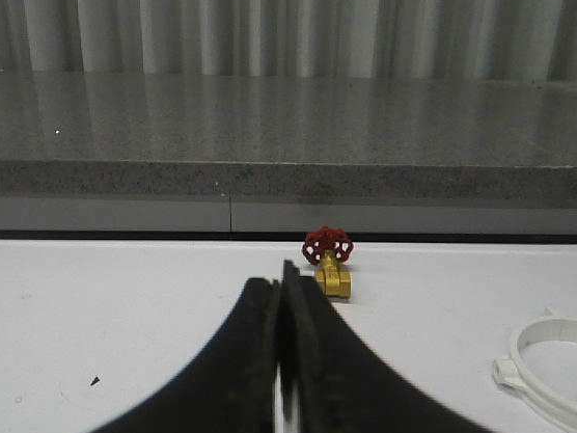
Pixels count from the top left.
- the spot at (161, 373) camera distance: 391 millimetres
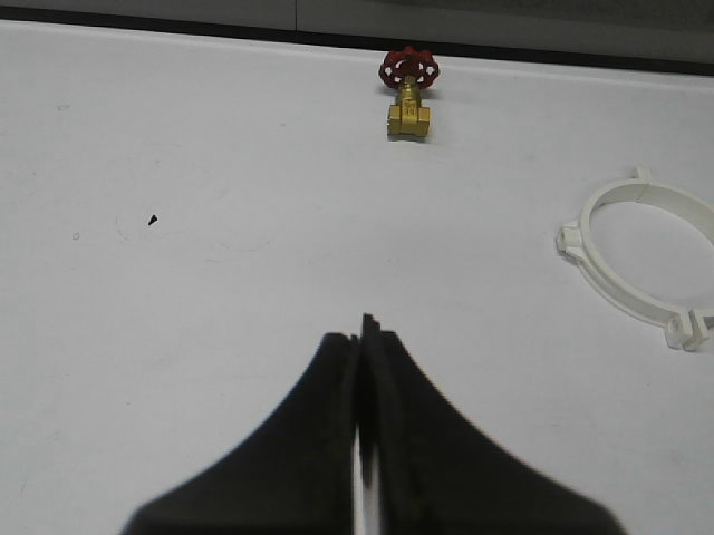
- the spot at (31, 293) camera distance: 355 millimetres
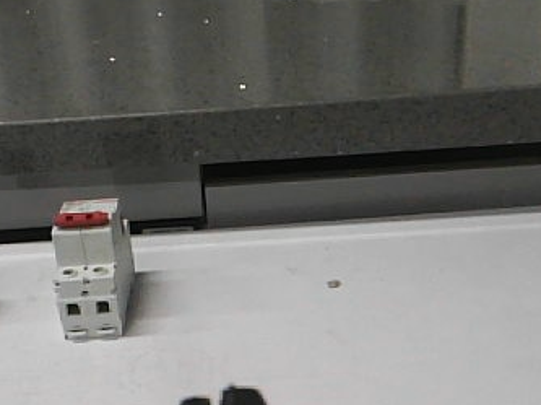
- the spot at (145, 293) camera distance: 520 millimetres
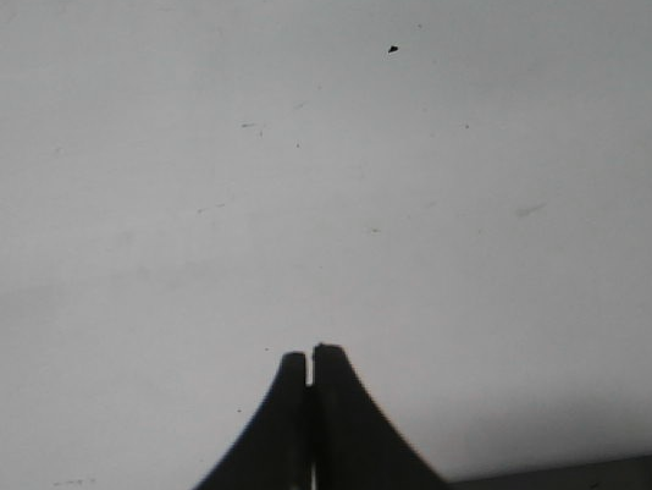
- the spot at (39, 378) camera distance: 306 millimetres
